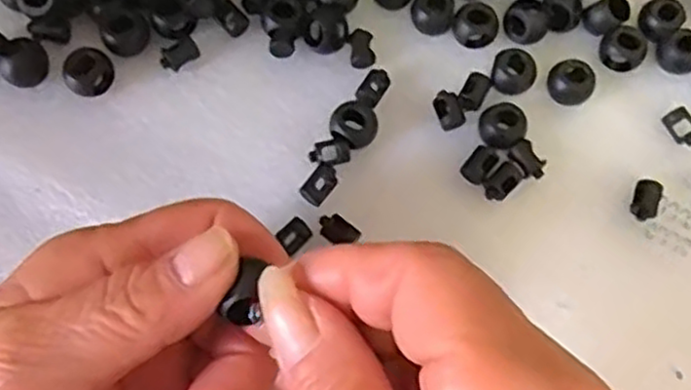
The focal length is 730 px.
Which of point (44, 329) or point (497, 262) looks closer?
point (44, 329)

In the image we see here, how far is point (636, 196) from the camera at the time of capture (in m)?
0.27

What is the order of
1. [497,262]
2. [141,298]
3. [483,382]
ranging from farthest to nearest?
1. [497,262]
2. [141,298]
3. [483,382]

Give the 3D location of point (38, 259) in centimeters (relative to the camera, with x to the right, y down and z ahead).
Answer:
(-8.1, 1.7, 19.2)

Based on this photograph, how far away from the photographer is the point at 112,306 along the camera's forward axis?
177 mm

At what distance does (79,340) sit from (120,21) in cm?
13.8

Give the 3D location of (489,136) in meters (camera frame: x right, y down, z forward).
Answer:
(0.053, -0.021, 0.270)

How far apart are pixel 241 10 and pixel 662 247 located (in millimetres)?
180

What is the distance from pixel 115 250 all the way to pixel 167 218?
0.056 feet

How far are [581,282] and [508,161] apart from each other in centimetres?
5.0

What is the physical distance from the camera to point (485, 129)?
0.27 m

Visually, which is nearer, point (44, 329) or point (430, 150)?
point (44, 329)

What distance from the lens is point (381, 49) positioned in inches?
11.13

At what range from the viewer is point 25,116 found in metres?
0.27

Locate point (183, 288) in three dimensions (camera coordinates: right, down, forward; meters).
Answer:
(-0.040, 0.023, 0.181)

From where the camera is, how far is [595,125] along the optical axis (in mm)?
278

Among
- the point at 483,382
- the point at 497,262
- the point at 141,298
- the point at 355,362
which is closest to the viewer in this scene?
the point at 483,382

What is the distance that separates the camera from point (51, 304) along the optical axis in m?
0.18

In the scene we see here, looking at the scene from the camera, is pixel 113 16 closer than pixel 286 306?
No

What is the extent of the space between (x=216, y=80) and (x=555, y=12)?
0.440ft

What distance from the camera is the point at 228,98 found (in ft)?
0.91

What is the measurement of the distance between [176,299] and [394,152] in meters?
0.12

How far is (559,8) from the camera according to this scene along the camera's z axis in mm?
283
